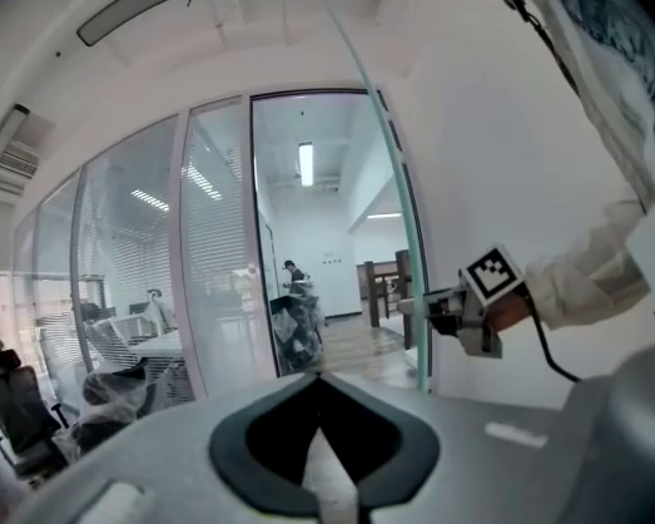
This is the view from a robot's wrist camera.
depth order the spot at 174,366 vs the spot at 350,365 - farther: the spot at 350,365
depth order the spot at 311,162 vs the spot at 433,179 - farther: the spot at 311,162
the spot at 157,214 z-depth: 0.793 m
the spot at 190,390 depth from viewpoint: 0.718 m
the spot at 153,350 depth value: 0.705 m
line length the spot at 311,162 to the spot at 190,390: 2.956 m
